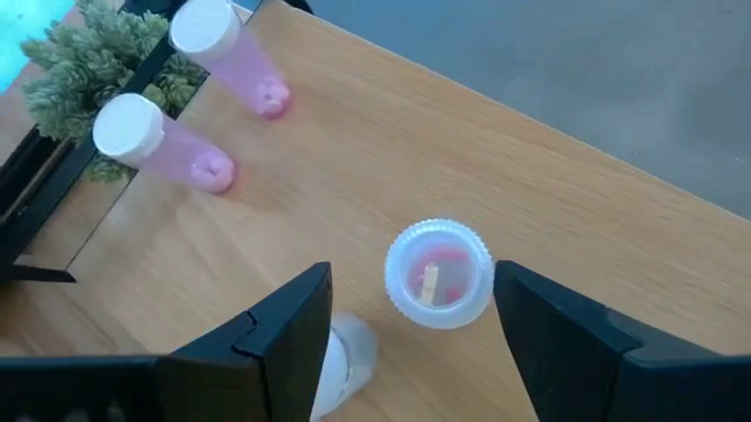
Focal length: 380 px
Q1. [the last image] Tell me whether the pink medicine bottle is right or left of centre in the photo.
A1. Left

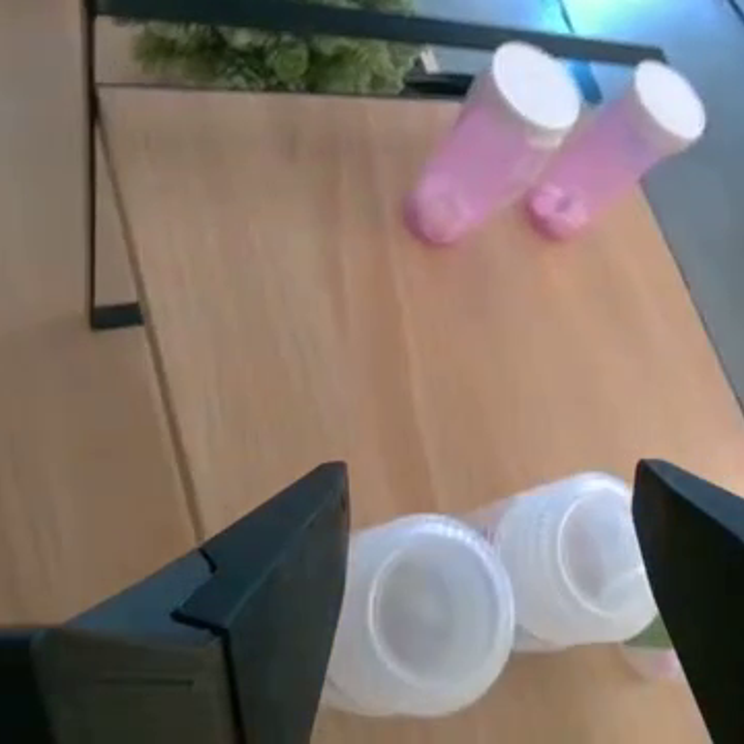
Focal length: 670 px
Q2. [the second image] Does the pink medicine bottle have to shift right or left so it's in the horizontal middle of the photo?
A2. Left

